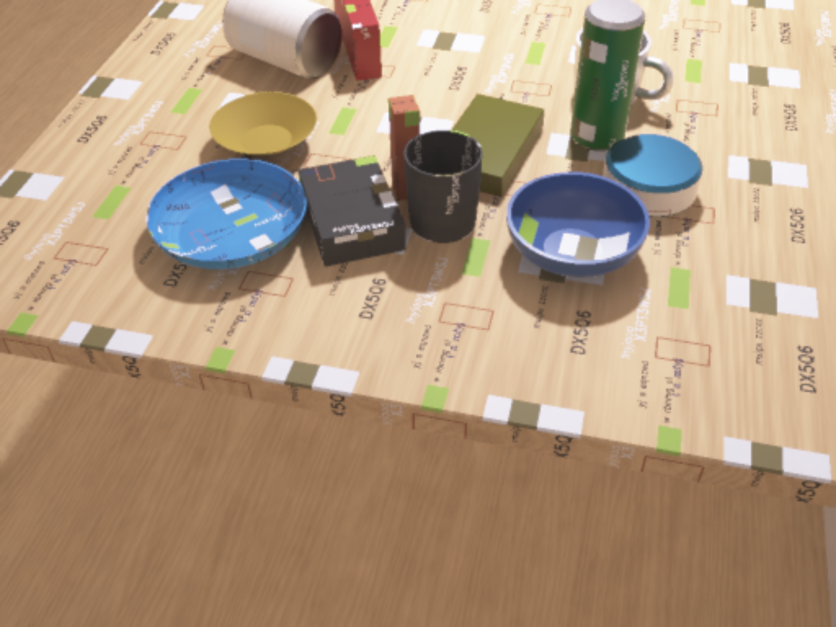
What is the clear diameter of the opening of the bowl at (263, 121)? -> 10.0 cm
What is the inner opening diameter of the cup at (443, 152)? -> 6.2 cm
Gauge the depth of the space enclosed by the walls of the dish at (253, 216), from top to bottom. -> 2.6 cm
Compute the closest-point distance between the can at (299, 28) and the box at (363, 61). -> 0.6 cm
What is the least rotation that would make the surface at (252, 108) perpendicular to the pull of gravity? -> 39°
